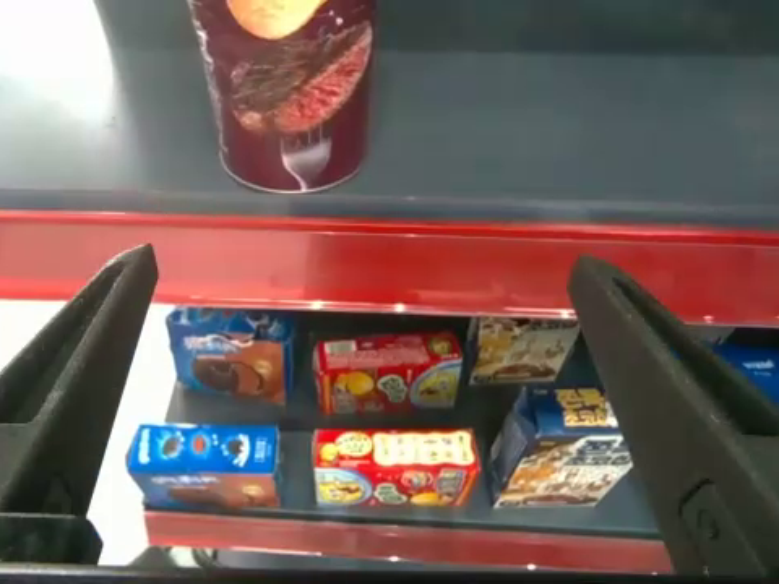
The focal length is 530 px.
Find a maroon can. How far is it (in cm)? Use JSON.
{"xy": [284, 47], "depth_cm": 17.2}
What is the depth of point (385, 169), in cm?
22.1
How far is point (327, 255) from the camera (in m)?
0.213
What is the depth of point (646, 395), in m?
0.094
